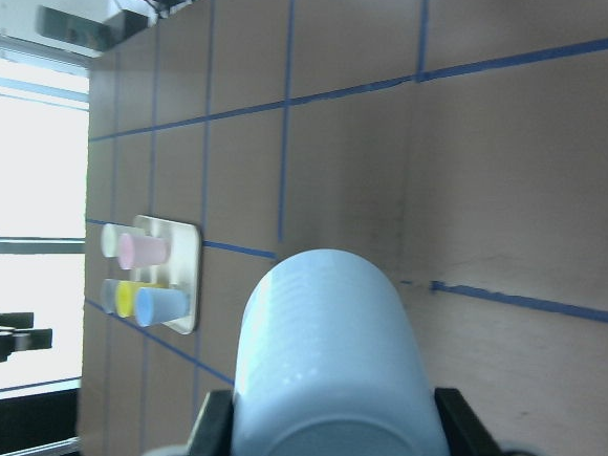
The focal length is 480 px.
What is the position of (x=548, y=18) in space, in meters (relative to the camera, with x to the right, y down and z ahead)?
(0.231, -0.198, 0.460)

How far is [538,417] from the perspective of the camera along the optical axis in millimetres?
457

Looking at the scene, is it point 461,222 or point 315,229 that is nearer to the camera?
point 461,222

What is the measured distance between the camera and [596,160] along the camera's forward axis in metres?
0.426

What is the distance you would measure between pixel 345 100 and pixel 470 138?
0.657ft

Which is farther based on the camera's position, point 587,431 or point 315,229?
point 315,229

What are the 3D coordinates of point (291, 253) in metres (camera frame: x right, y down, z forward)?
(-0.018, 0.038, 0.736)

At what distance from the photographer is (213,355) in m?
0.902

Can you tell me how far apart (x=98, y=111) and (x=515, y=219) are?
1263 millimetres

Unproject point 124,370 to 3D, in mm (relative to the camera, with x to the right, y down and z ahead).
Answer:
(-456, 362, 1222)

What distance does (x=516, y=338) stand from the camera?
476mm

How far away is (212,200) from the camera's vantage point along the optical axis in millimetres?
914

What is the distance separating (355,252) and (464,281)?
0.159 metres

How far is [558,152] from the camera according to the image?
1.479ft

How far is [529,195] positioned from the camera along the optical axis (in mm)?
469

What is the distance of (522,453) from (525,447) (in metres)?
0.423

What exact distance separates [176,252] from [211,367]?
25.4 cm

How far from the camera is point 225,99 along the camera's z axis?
0.884 meters

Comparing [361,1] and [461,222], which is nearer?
[461,222]

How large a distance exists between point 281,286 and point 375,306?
32 mm

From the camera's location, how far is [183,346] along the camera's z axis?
3.240 feet

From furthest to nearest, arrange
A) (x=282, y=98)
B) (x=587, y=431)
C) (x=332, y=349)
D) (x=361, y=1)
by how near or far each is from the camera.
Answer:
1. (x=282, y=98)
2. (x=361, y=1)
3. (x=587, y=431)
4. (x=332, y=349)

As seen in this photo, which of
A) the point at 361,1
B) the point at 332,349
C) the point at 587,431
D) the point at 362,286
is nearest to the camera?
the point at 332,349
